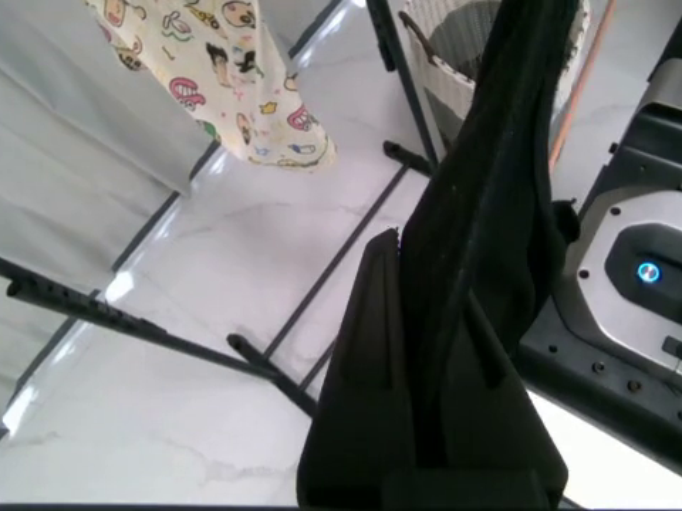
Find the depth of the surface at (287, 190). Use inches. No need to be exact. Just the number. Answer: 60
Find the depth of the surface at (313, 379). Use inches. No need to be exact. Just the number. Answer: 48
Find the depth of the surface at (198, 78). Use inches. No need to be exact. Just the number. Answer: 26
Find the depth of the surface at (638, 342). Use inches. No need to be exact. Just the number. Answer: 13
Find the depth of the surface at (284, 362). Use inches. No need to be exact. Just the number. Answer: 50
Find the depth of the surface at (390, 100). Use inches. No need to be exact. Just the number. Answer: 61
